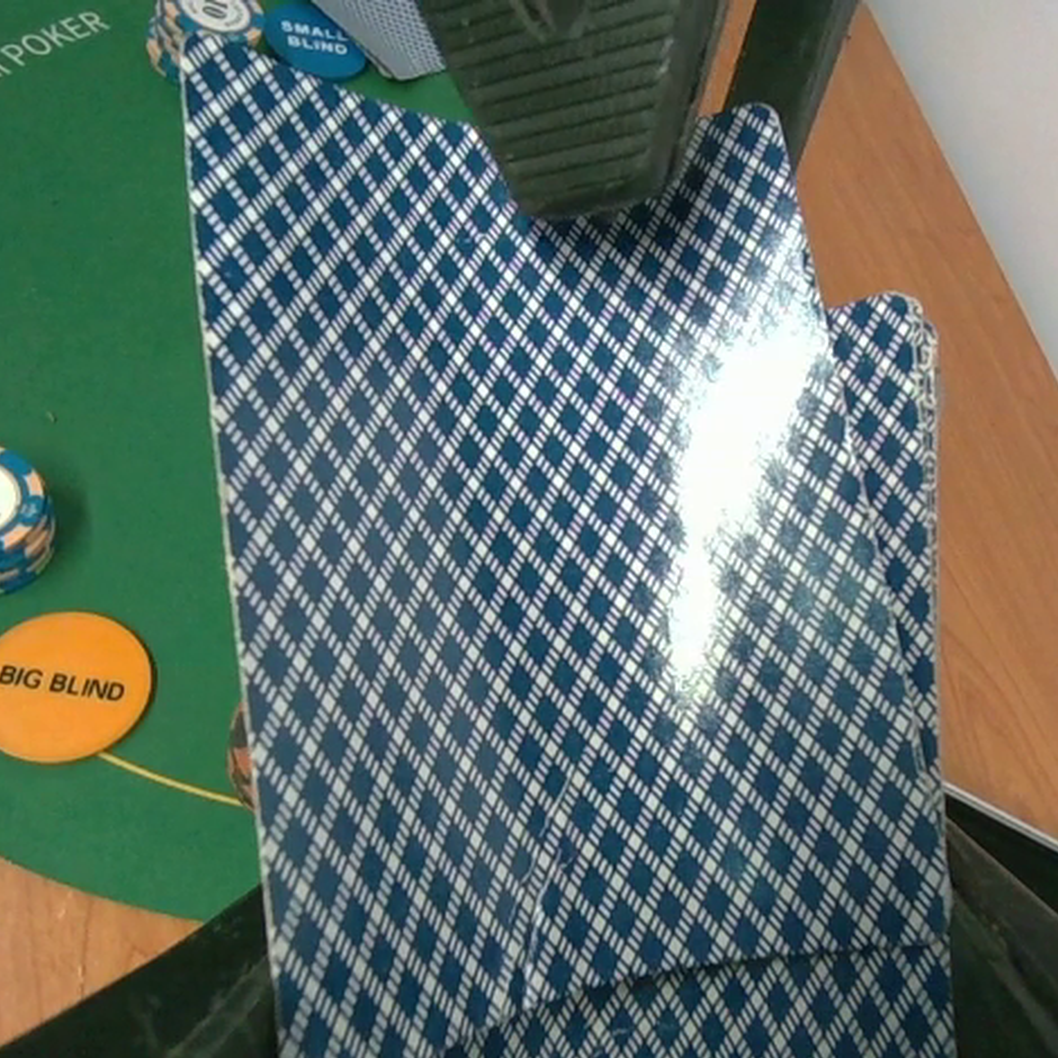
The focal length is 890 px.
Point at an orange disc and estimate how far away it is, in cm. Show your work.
Position in the image: (59, 687)
Opposite edges: (60, 613), (60, 761)
Size in pixels = 761 - 613 = 148 px
True size ~ 4.9 cm
Depth = focal length * true size / size in pixels = 890 * 4.9 / 148 = 29.5 cm
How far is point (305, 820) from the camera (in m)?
0.064
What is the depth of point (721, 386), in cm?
8.5
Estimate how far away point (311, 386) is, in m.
0.073
